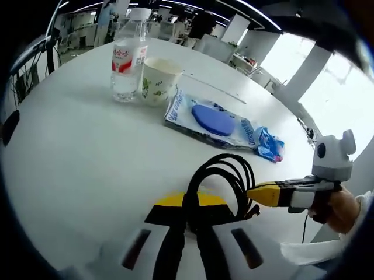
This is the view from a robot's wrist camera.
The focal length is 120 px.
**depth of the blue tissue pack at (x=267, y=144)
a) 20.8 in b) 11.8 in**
b

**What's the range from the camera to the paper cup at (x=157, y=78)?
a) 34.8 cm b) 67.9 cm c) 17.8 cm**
c

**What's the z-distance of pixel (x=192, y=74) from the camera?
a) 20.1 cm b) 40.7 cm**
b

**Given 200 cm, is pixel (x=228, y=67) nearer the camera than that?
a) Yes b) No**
a

